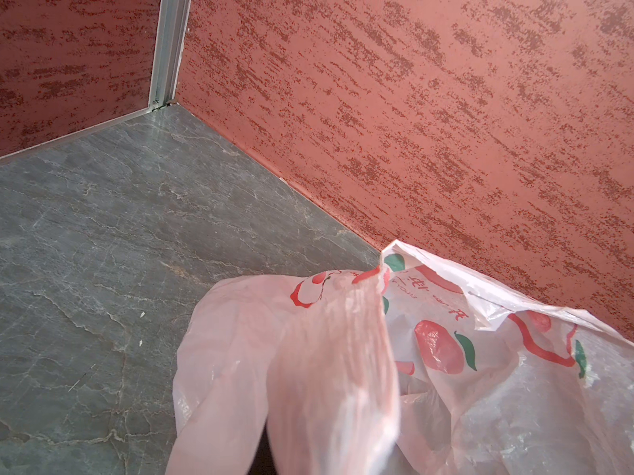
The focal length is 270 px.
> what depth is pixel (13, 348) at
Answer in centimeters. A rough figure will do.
21 cm.
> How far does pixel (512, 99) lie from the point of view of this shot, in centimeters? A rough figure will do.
42 cm.
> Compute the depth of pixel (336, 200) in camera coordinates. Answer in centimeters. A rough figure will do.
59 cm.
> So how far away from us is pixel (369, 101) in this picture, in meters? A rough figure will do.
0.47 m.
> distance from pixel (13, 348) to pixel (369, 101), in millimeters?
535 mm.
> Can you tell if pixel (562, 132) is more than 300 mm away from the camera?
Yes.
